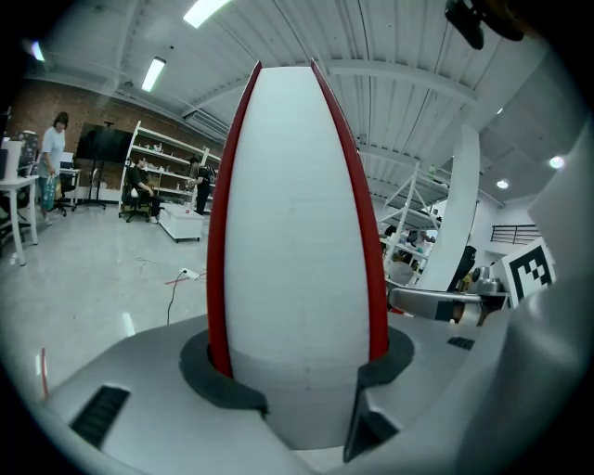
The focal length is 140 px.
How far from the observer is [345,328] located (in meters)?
0.050

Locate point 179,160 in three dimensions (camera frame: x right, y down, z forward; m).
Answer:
(-3.078, -1.992, 2.754)

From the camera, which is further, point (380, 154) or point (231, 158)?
point (380, 154)

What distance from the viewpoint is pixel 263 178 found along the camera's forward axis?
0.062 metres

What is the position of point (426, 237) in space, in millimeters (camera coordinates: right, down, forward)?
(2269, 4, 1944)

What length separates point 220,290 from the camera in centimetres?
5.4

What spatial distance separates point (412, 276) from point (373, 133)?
256.7cm

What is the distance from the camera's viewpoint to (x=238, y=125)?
72 millimetres

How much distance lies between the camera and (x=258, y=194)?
0.198ft

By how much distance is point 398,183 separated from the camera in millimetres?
3682

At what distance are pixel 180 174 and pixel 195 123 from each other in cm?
150.8

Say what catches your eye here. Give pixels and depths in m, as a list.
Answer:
- book (297, 232): 0.057 m

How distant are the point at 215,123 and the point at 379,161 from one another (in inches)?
179.42

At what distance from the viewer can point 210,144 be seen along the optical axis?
139.47 inches

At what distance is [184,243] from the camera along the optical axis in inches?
74.18

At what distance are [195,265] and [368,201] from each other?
1964 mm

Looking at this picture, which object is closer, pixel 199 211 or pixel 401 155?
pixel 401 155
